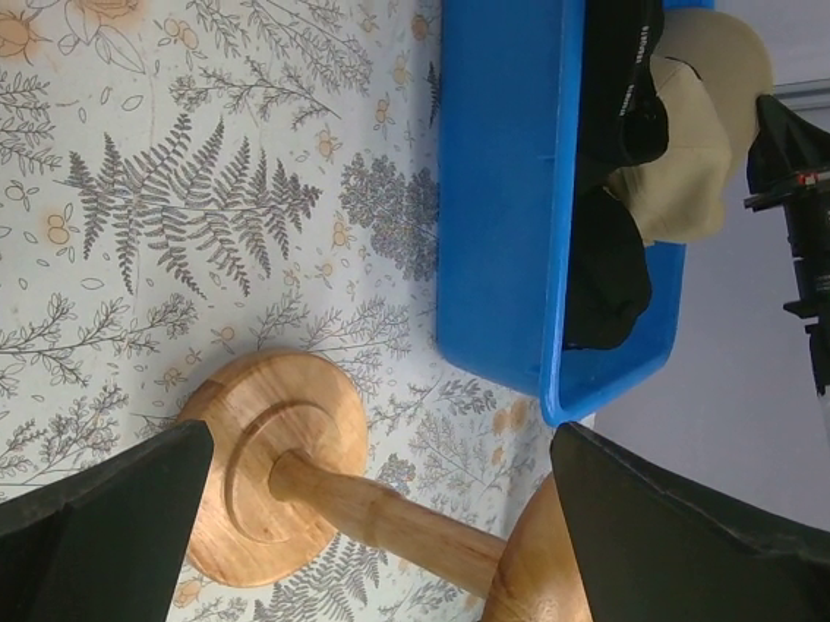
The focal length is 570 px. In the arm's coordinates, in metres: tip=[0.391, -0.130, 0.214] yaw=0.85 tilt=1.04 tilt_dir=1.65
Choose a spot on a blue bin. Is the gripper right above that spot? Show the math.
Blue bin: pixel (511, 54)
Where the gripper would land: (66, 343)
Offset right in the picture: about 0.271 m
Offset up in the picture: about 0.176 m
Picture right, in the arm's axes = (cos(yaw), sin(yaw)) = (cos(0.85), sin(0.85)) = (0.660, 0.751)
Picture up, in the arm's axes = (-sin(yaw), cos(yaw)) = (-0.751, 0.660)
Move = offset right * picture right + offset up * picture up = 0.271 * (0.660, 0.751) + 0.176 * (-0.751, 0.660) = (0.047, 0.320) m
Goal = tip + move = (0.391, -0.130) + (0.047, 0.320) = (0.438, 0.190) m
Length of the move = sqrt(0.047^2 + 0.320^2) = 0.323 m
Lined up (within 0.02 m)? 0.323 >= 0.02, so no
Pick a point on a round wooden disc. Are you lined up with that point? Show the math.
Round wooden disc: pixel (274, 403)
Where the gripper would land: (66, 343)
Offset right in the picture: about 0.106 m
Offset up in the picture: about -0.049 m
Picture right, in the arm's axes = (cos(yaw), sin(yaw)) = (cos(0.85), sin(0.85)) = (0.660, 0.751)
Picture up, in the arm's axes = (-sin(yaw), cos(yaw)) = (-0.751, 0.660)
Move = offset right * picture right + offset up * picture up = 0.106 * (0.660, 0.751) + (-0.049) * (-0.751, 0.660) = (0.107, 0.047) m
Goal = tip + move = (0.391, -0.130) + (0.107, 0.047) = (0.498, -0.083) m
Length of the move = sqrt(0.107^2 + 0.047^2) = 0.117 m
Lined up (within 0.02 m)? 0.117 >= 0.02, so no
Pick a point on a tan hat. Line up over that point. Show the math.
Tan hat: pixel (671, 193)
Where the gripper would land: (66, 343)
Offset right in the picture: about 0.433 m
Offset up in the picture: about 0.090 m
Picture right, in the arm's axes = (cos(yaw), sin(yaw)) = (cos(0.85), sin(0.85)) = (0.660, 0.751)
Picture up, in the arm's axes = (-sin(yaw), cos(yaw)) = (-0.751, 0.660)
Move = offset right * picture right + offset up * picture up = 0.433 * (0.660, 0.751) + 0.090 * (-0.751, 0.660) = (0.218, 0.385) m
Goal = tip + move = (0.391, -0.130) + (0.218, 0.385) = (0.609, 0.255) m
Length of the move = sqrt(0.218^2 + 0.385^2) = 0.442 m
Lined up to begin with (within 0.02 m)? 0.442 >= 0.02, so no
